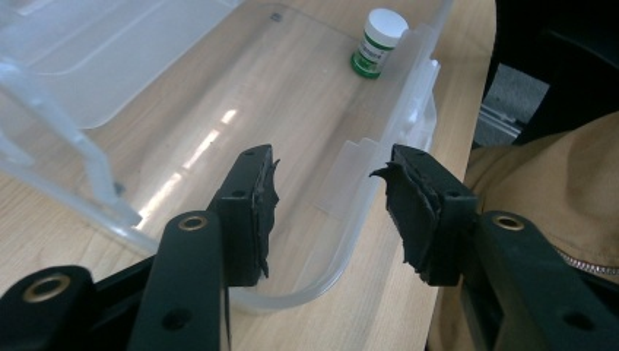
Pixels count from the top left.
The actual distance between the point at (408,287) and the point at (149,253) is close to 189 millimeters.
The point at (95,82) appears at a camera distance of 270 millimeters.
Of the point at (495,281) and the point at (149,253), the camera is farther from the point at (149,253).
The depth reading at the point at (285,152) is 274 millimeters.
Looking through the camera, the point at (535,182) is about 271 millimeters away.
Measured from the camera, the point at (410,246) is 93 millimeters away.
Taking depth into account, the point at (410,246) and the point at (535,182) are 242 millimeters apart.
